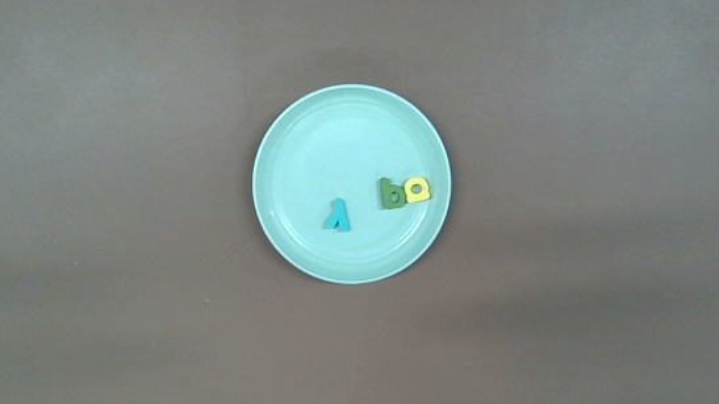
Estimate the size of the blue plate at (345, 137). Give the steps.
Physical size ≈ 19.8 cm
Edges: (351, 84), (351, 283)
Size in the image = 283 - 84 = 199 px
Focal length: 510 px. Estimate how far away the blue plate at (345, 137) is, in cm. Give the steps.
Depth = focal length * physical size / size in the image = 510 * 19.8 / 199 = 50.7 cm
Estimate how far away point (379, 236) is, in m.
0.539
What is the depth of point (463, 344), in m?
0.575
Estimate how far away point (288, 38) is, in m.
0.496
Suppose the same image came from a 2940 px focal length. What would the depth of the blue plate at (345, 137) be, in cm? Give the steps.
Depth = focal length * physical size / size in the image = 2940 * 19.8 / 199 = 292.5 cm
